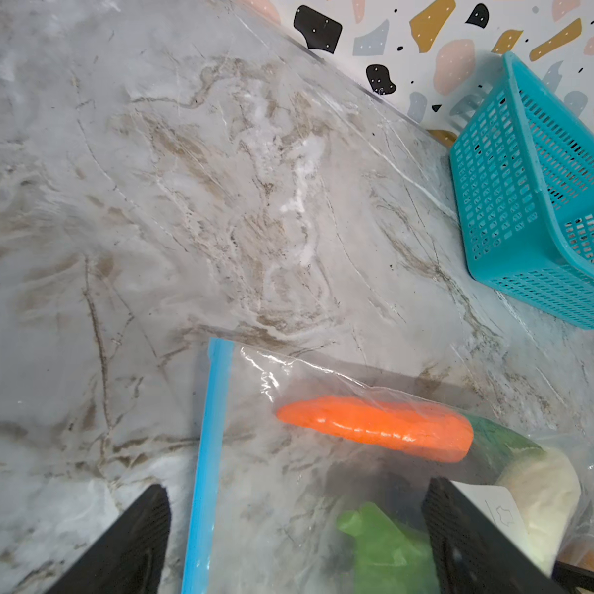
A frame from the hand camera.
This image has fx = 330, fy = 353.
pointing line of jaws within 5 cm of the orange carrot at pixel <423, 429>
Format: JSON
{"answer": false}
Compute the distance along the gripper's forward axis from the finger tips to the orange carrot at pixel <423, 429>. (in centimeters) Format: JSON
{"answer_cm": 10.8}
